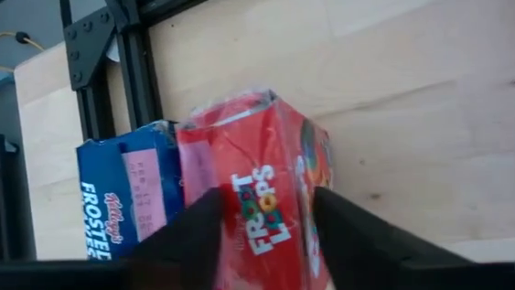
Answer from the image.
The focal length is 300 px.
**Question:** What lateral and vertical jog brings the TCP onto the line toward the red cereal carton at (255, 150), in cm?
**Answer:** Left: 0.5cm, then up: 2.3cm.

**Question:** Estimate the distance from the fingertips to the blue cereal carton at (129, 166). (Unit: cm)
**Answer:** 5.4cm.

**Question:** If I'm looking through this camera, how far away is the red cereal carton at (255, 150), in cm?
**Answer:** 9.2cm.

